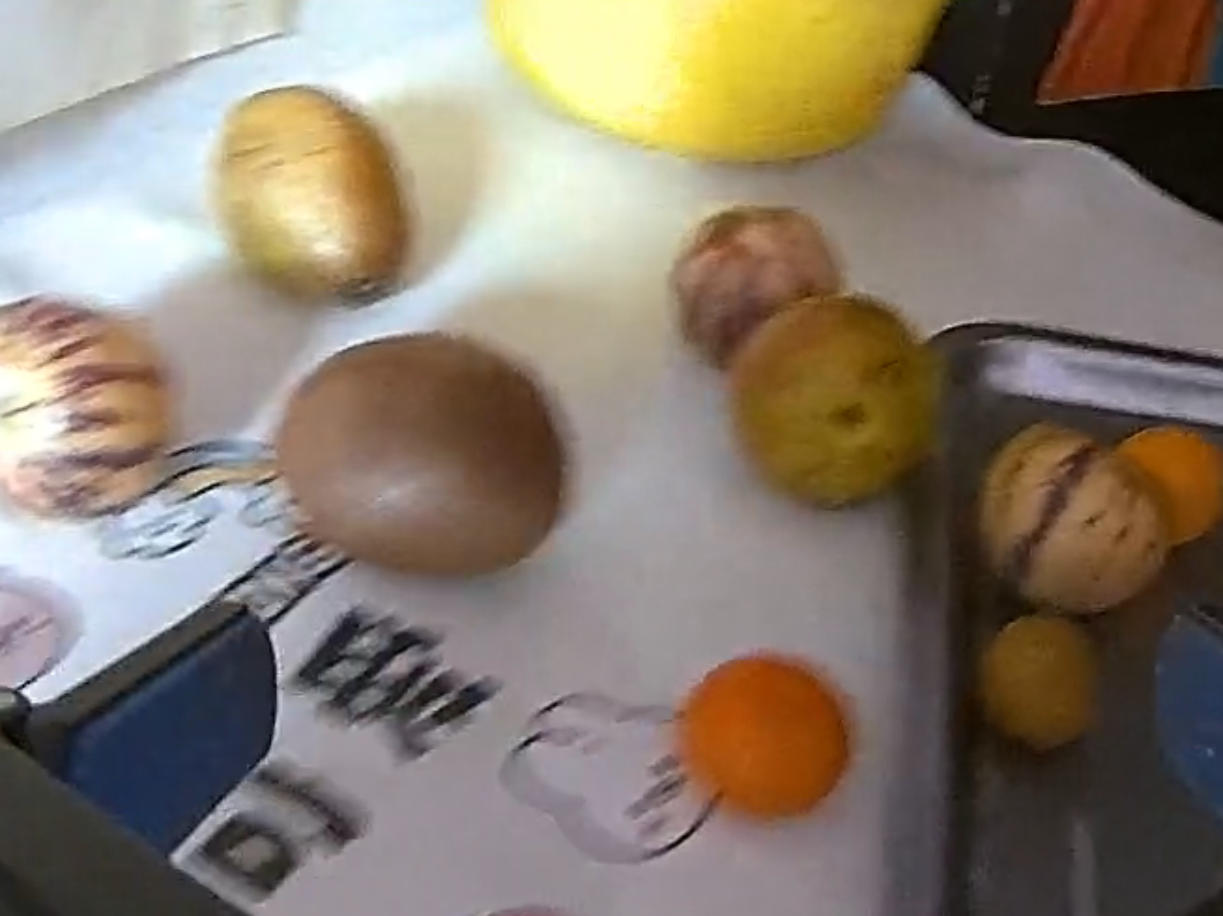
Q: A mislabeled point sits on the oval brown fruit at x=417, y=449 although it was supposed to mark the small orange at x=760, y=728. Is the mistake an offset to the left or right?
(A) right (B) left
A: (B)
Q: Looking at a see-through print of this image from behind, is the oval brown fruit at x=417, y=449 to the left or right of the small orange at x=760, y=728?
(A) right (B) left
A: (A)
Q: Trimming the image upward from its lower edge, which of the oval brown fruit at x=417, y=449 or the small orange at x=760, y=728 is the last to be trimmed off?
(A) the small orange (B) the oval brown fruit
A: (B)
